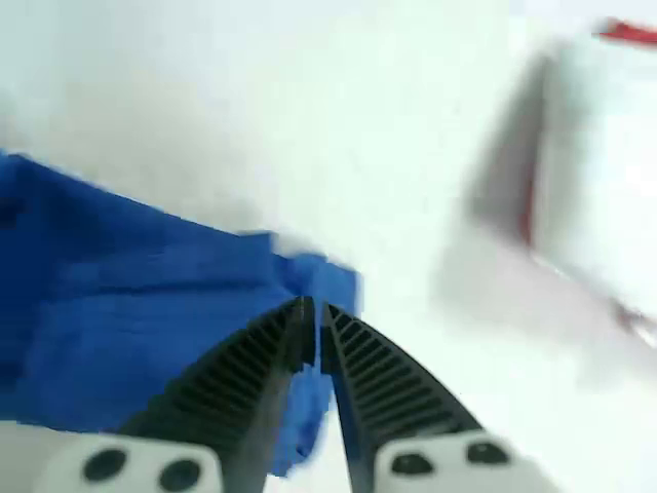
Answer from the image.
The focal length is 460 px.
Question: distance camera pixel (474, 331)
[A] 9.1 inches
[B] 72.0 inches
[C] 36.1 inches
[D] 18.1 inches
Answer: [A] 9.1 inches

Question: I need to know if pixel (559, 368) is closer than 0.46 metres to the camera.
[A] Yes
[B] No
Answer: [A] Yes

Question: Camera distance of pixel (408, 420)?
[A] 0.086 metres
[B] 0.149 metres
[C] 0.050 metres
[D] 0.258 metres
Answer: [A] 0.086 metres

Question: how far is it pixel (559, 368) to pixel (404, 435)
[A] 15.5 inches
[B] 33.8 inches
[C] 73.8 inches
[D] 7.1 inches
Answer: [D] 7.1 inches

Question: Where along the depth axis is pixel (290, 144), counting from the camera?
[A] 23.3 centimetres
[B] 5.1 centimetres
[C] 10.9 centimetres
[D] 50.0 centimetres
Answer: [A] 23.3 centimetres

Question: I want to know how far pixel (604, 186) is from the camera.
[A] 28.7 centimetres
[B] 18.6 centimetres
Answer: [B] 18.6 centimetres

